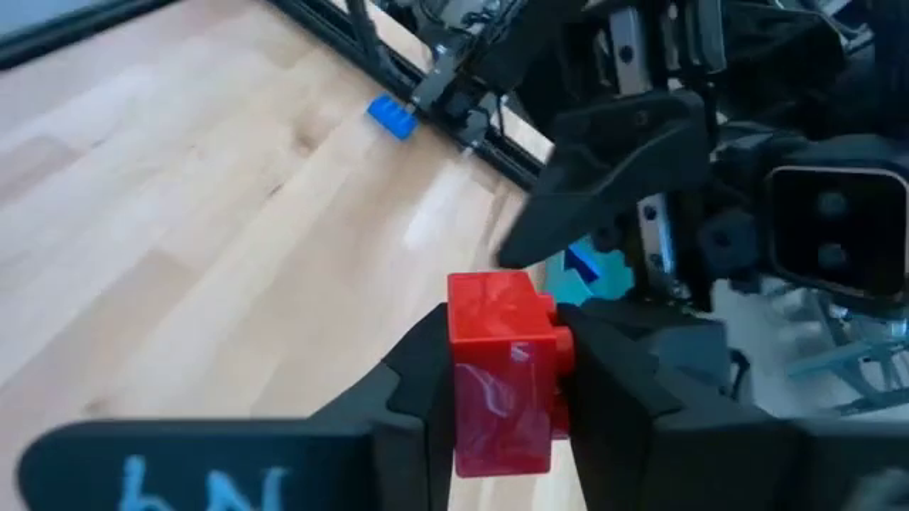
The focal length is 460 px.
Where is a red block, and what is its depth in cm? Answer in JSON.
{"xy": [497, 361], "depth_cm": 8.8}
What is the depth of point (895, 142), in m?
0.164
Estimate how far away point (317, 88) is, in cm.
61.1
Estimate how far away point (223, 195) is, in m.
0.453
